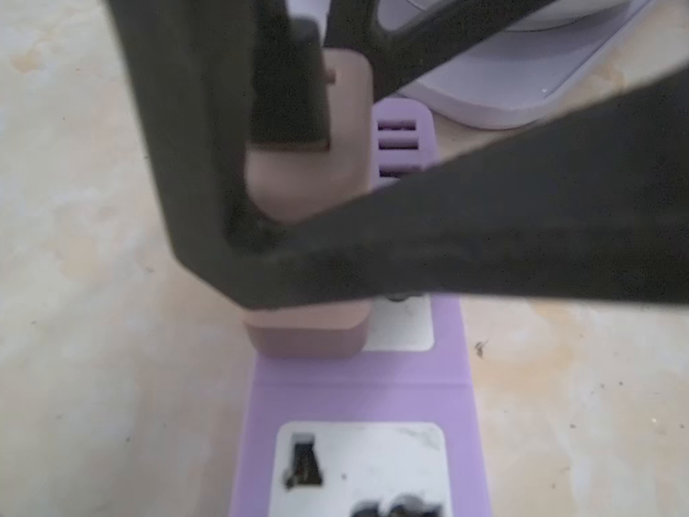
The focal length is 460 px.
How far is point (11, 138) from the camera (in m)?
0.177
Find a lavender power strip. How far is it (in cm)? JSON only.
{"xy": [386, 385], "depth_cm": 8.9}
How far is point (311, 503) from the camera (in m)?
0.077
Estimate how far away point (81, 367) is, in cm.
12.4
